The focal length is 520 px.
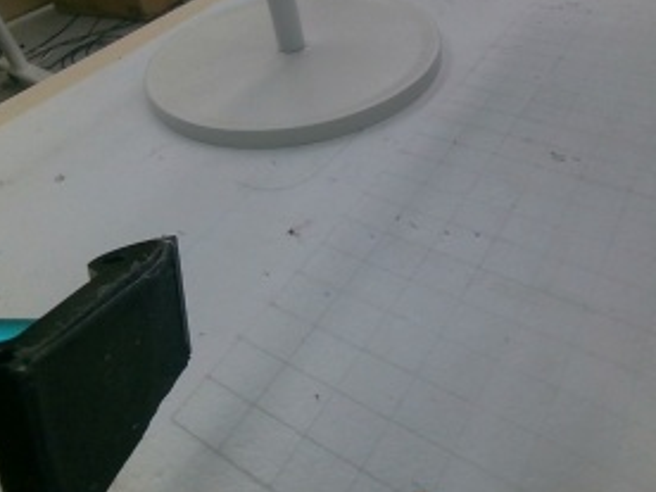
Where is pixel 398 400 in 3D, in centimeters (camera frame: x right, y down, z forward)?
(2.6, 5.6, 18.9)

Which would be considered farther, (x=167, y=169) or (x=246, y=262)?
(x=167, y=169)

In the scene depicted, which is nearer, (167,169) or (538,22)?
(167,169)

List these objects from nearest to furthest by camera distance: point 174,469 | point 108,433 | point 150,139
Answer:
point 108,433
point 174,469
point 150,139

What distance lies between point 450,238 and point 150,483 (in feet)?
0.507

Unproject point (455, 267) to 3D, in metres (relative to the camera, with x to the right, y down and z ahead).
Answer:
(0.057, 0.010, 0.227)

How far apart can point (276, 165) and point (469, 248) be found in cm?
12.3

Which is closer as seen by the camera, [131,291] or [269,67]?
[131,291]

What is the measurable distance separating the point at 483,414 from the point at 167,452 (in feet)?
0.367

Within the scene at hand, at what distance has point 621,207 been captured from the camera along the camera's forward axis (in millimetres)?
237

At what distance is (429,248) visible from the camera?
0.779 feet

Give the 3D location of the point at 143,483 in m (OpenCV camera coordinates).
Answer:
(-0.061, 0.080, 0.183)

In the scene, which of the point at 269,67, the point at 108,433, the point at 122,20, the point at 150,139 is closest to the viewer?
the point at 108,433

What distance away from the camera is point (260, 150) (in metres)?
0.310

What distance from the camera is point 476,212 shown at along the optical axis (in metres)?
0.249

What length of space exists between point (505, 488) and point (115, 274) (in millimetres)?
140

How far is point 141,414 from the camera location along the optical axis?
0.265 ft

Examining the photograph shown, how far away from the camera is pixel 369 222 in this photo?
25.5cm

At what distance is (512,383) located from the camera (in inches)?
7.30

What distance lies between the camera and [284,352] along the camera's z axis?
210 millimetres

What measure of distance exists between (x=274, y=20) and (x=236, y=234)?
0.572 ft

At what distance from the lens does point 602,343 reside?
0.624 ft

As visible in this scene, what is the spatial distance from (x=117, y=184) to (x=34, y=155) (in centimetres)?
7.4
